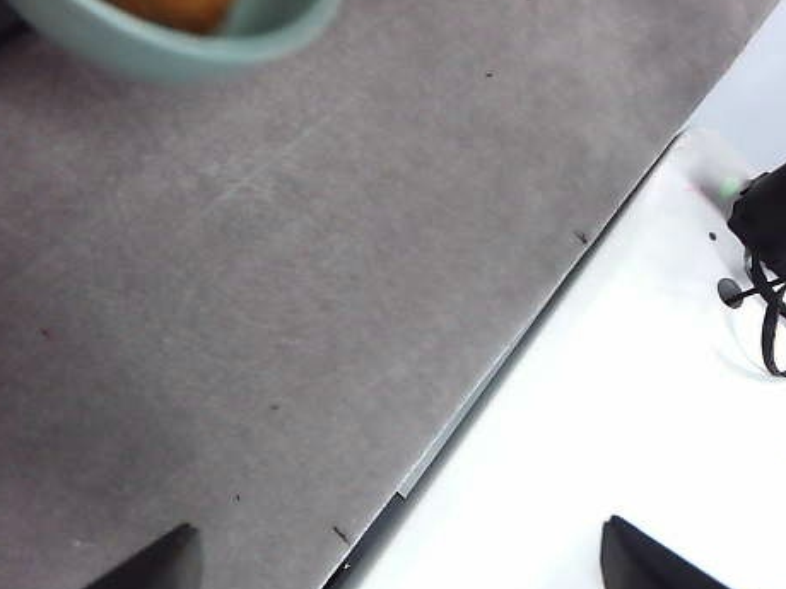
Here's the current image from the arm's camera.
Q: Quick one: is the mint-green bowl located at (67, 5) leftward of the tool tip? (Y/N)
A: Y.
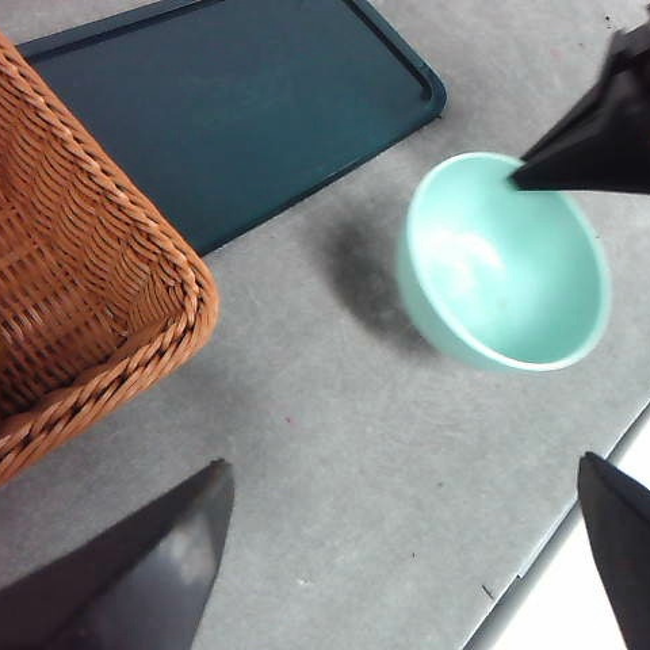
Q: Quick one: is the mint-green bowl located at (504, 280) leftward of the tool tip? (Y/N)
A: N.
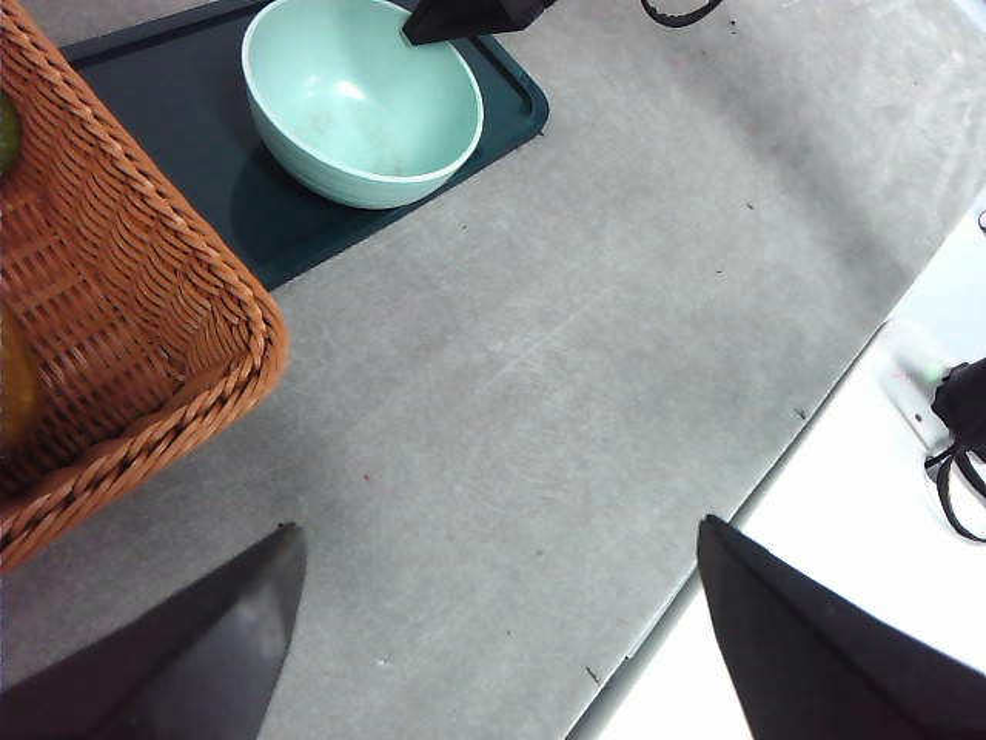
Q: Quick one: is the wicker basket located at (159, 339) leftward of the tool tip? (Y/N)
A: Y.
